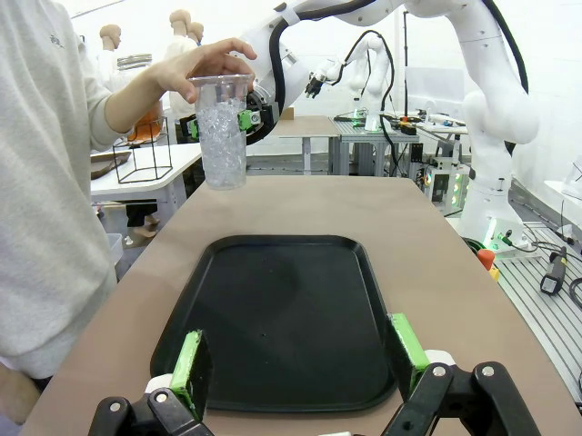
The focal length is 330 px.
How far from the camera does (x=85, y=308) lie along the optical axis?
0.43 metres

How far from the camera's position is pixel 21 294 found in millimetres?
306

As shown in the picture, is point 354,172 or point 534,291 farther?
point 354,172

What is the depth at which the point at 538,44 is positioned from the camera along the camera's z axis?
2.25m

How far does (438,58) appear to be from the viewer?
3.55 m

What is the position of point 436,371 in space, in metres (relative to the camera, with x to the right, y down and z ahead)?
(0.046, 0.047, 0.091)

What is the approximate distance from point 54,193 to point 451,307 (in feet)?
1.83

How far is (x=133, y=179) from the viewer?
92.9 cm

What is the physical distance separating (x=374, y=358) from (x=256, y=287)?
0.20 meters

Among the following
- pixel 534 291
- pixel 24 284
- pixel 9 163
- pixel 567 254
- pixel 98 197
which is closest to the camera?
pixel 9 163

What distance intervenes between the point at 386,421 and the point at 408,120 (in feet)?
8.53

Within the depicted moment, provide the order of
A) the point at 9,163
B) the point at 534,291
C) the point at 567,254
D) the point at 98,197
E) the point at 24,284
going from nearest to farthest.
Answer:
the point at 9,163, the point at 24,284, the point at 534,291, the point at 567,254, the point at 98,197

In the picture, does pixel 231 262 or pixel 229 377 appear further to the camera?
pixel 231 262

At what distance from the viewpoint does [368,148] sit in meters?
2.77

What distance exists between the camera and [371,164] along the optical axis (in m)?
2.80

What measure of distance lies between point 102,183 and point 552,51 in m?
3.60

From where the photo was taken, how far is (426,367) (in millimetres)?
97

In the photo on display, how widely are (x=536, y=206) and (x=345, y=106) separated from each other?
254.3 centimetres

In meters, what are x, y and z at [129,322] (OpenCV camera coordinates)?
(-0.217, 0.131, 0.390)

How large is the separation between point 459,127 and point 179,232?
93.17 inches

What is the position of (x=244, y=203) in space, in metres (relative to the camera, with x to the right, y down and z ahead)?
(-0.110, -0.045, 0.743)

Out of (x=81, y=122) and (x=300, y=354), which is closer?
(x=300, y=354)

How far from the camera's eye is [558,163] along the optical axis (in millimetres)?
2421
